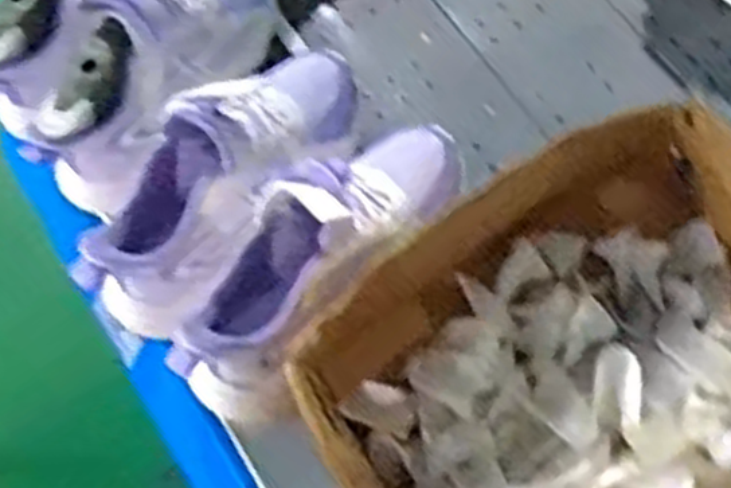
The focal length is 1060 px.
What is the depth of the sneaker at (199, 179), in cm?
73.6
